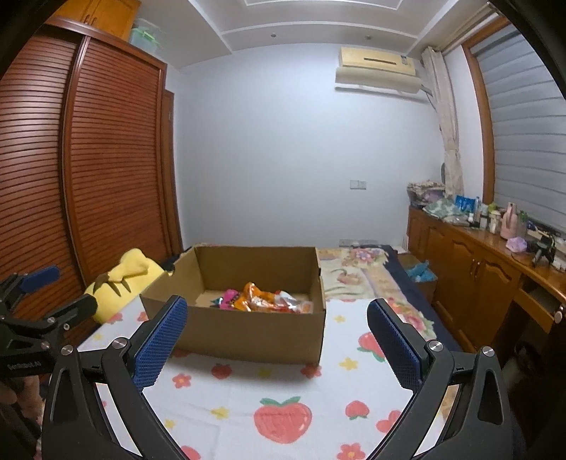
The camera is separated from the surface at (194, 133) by 205 cm.
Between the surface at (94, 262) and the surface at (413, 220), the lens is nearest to the surface at (94, 262).
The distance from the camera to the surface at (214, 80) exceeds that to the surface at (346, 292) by 85 cm.
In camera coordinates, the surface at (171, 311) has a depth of 9 cm.
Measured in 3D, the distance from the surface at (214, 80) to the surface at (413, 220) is 255 cm.
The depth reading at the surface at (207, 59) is 178 cm.
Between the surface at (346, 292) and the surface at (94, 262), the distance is 121 cm.
